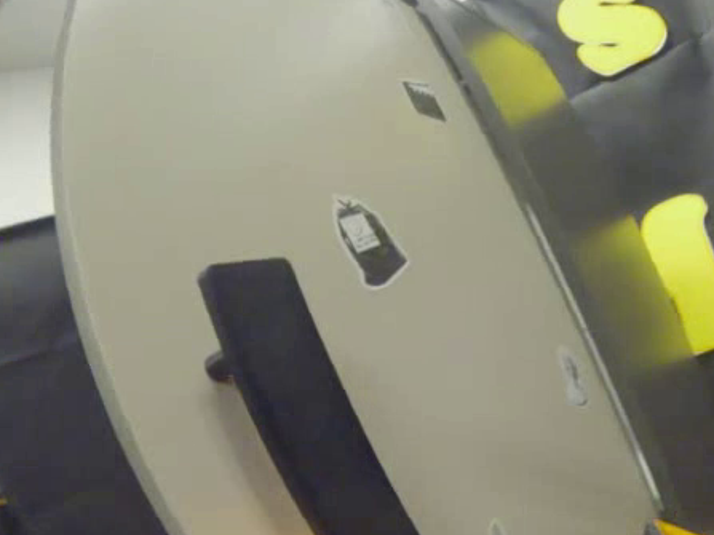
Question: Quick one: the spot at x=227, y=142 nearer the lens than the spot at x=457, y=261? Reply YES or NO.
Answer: YES

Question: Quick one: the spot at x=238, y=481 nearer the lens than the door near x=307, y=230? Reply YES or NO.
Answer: YES

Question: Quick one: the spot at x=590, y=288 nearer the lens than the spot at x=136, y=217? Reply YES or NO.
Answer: NO

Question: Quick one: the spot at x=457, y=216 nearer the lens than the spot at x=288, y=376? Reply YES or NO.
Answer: NO

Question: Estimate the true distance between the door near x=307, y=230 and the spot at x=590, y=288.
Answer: 24.1 cm

